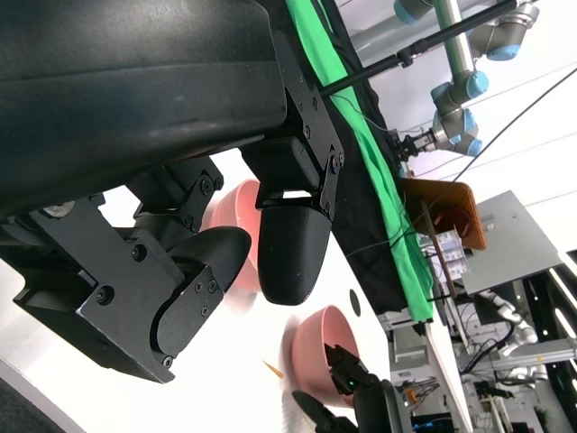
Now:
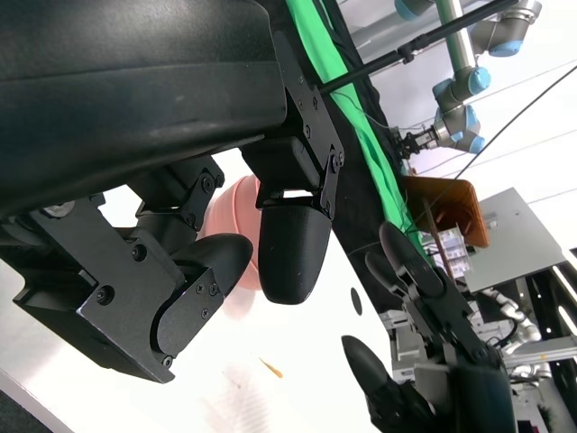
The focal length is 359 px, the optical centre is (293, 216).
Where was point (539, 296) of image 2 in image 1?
[536, 298]
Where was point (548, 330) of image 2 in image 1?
[545, 332]
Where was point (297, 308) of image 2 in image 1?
[297, 308]
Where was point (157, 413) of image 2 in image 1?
[160, 413]
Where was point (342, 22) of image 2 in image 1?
[341, 25]
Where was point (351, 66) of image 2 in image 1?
[350, 69]
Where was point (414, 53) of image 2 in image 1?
[413, 57]
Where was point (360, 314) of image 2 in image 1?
[358, 315]
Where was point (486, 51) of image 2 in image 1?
[484, 55]
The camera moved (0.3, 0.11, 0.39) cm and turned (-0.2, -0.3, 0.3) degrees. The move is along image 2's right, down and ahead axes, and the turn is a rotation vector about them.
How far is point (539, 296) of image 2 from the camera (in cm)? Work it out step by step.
Match in image 1: (536, 298)
Lens distortion: small
With the camera's turn undone = (536, 298) rotated by (0.2, 0.3, -0.3) degrees = (539, 296)
Shift in x = 539 − 539 = 0 px, too small to triangulate
Depth by eye ≈ 320.5 cm
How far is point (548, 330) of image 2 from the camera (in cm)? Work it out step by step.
Match in image 1: (545, 332)
Lens distortion: small
With the camera's turn undone = (545, 332) rotated by (0.2, 0.3, -0.3) degrees = (548, 330)
Shift in x = 548 − 548 = 0 px, too small to triangulate
Depth by eye ≈ 320.1 cm
